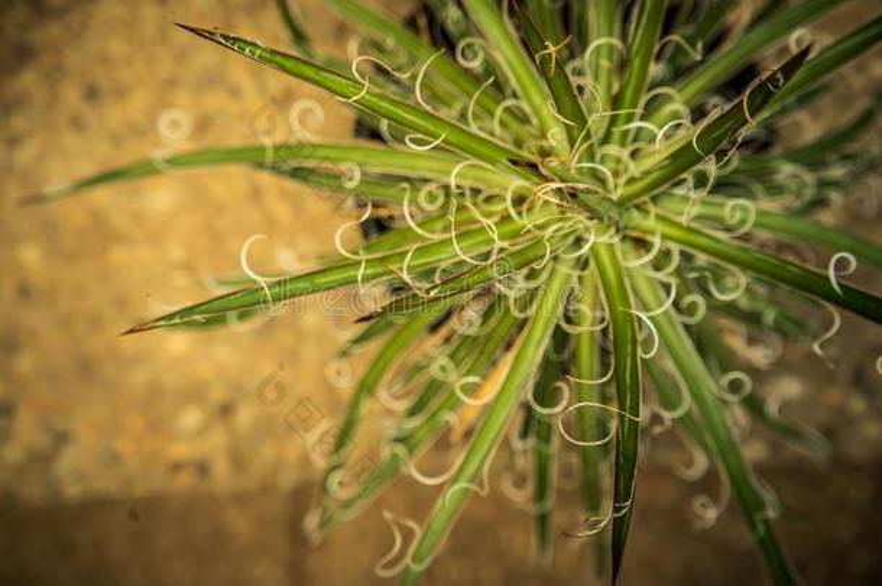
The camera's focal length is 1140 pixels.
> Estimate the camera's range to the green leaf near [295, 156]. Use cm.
25.5 centimetres.
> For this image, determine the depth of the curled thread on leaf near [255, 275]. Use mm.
221 millimetres.
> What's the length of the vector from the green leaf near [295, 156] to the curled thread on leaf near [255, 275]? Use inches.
1.7 inches.
